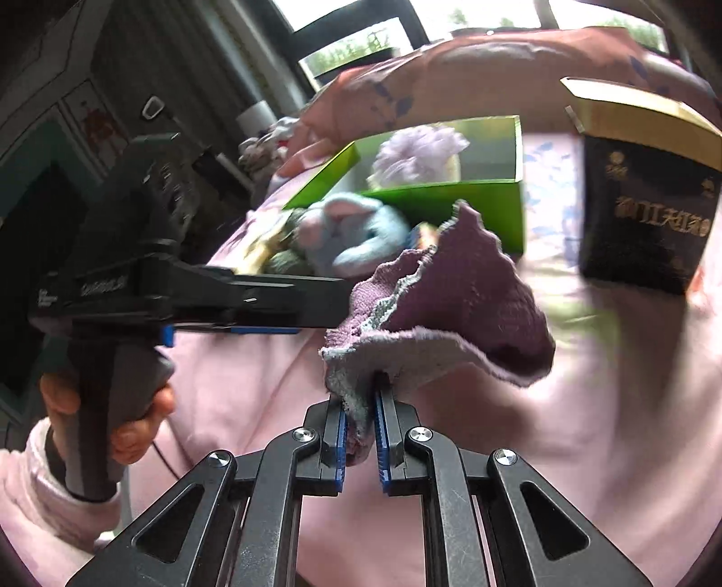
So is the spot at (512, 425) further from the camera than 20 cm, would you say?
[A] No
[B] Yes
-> [A]
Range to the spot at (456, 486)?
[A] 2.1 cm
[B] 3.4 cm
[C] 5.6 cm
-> [C]
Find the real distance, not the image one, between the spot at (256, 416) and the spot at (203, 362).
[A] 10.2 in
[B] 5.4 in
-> [B]
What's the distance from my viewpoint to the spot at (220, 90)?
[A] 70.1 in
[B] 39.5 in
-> [B]
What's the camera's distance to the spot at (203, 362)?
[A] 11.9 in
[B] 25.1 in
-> [A]
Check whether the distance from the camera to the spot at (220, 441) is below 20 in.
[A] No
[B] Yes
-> [B]
